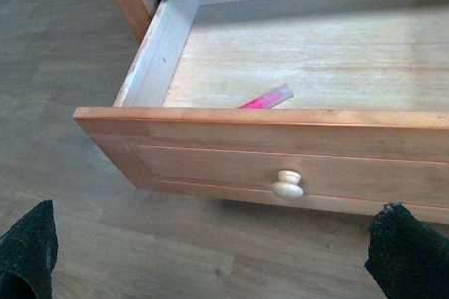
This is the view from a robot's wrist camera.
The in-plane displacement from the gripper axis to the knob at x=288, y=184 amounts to 82 mm right and 130 mm down.
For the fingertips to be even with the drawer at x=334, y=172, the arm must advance 173 mm.
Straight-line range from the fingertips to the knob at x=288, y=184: 234 mm.
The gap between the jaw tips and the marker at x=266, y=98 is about 335 mm.
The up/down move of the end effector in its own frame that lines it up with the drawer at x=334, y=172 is 116 mm down.
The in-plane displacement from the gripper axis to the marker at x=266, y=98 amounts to 87 mm right and 115 mm down.
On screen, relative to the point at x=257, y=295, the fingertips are higher.
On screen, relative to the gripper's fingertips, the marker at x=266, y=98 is higher.
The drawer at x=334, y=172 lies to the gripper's right.
